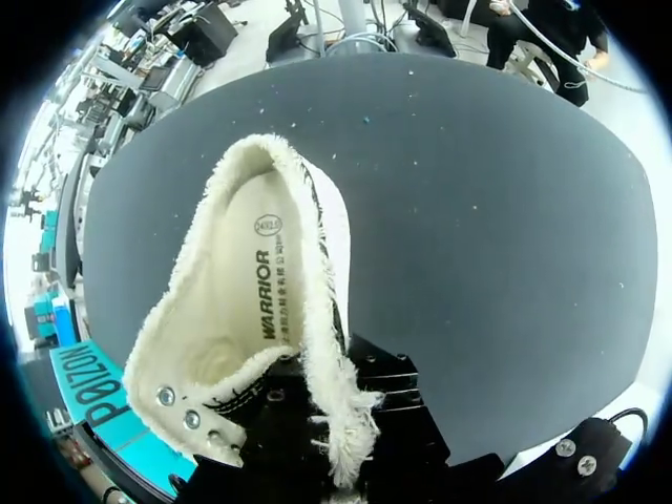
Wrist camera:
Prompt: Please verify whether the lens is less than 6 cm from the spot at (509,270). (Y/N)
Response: N

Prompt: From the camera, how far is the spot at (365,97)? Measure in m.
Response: Roughly 0.131 m from the viewpoint.

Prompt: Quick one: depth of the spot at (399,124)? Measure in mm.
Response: Roughly 128 mm from the viewpoint.

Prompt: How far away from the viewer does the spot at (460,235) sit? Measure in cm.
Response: About 12.2 cm from the camera.

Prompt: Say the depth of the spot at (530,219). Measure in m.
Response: About 0.113 m.

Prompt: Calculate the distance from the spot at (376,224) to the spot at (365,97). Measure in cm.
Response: ~9.8 cm

